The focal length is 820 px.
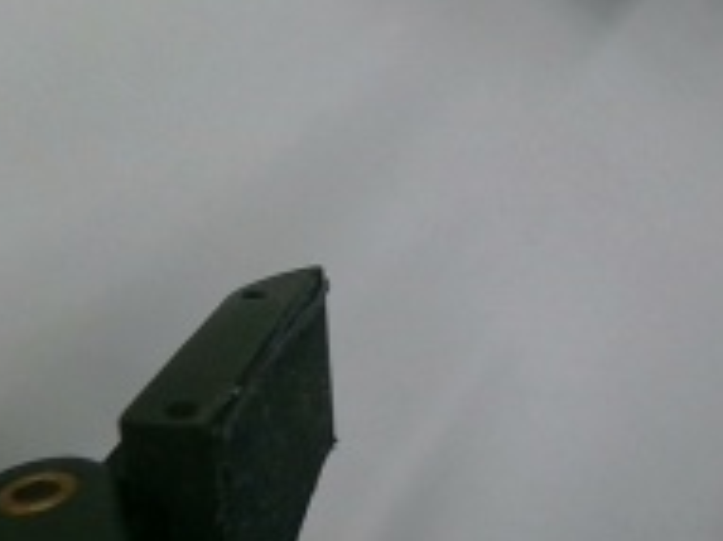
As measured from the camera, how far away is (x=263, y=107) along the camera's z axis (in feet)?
0.719

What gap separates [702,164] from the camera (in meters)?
0.225

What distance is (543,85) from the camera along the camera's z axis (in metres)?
0.233

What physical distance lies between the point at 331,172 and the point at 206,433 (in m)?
0.144

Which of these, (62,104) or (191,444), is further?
(62,104)

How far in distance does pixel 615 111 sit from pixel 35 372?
16.2cm

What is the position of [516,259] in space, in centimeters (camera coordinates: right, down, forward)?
(3.9, -0.3, 20.3)

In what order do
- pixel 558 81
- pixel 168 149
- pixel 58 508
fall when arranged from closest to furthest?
pixel 58 508 < pixel 168 149 < pixel 558 81

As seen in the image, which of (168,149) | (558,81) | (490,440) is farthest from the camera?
(558,81)

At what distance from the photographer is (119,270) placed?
19.3 cm

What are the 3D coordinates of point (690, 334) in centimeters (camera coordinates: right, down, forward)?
(8.3, 1.6, 19.7)

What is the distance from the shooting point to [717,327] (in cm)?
19.8

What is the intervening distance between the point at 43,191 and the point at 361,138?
2.95 inches

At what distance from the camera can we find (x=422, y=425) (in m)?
0.180

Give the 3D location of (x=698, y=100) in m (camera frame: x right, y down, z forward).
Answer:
(0.101, -0.051, 0.236)

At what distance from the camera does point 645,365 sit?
0.191 meters

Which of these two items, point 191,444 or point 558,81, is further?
point 558,81

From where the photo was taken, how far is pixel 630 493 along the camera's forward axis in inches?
6.89

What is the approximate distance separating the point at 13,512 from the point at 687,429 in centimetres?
15.4

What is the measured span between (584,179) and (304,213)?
7.5cm

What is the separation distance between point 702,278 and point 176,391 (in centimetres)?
16.5

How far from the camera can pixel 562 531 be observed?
0.557 ft
